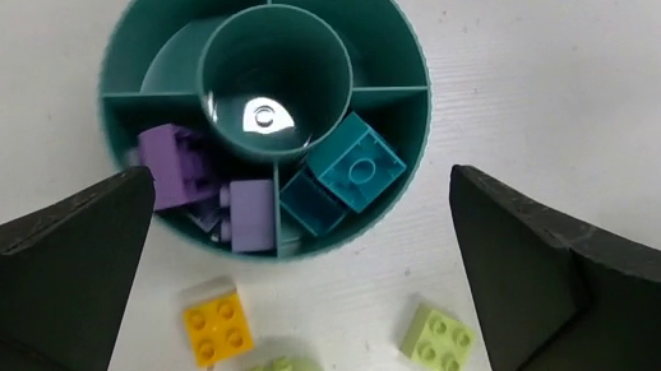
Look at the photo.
If the yellow square brick at (216, 323) must end up exactly halfway across the photo, which way does it travel, right or left? Right.
Which side edge of the image does the yellow square brick at (216, 323) fail to be nearer to than the lime green brick at (437, 342), right or left? Right.
